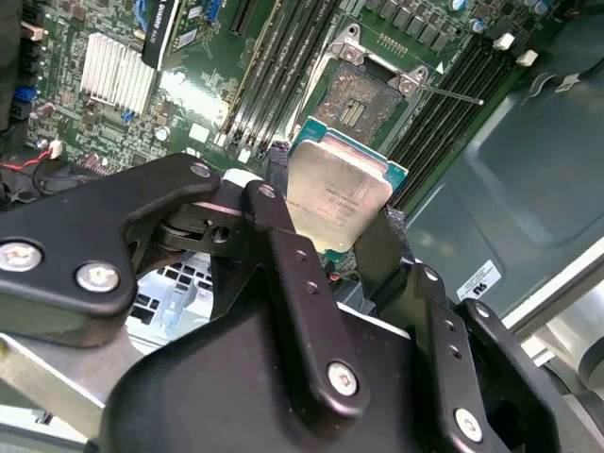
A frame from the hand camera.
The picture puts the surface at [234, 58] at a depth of 256 mm.
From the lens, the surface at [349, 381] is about 62 mm away.
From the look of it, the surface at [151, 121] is 283 mm from the camera.
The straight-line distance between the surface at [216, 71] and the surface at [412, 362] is 240 mm.
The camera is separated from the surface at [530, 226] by 204 mm.
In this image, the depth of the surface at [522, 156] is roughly 233 mm.
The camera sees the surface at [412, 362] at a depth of 85 mm.
